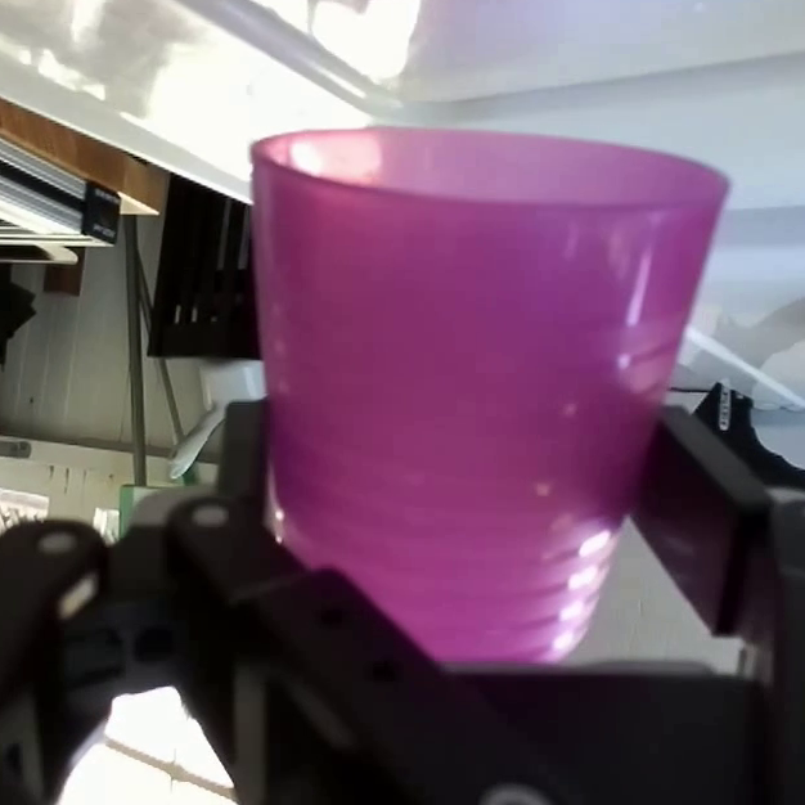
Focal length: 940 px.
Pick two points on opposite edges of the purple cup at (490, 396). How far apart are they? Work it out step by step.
Physical span ≈ 6.1 cm
Edges: (268, 389), (660, 402)
Span in the image = √((660 − 268)² + (402 − 389)²) = 392 px
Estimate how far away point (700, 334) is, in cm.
51.7
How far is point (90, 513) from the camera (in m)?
1.959
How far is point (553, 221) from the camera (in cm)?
12.1
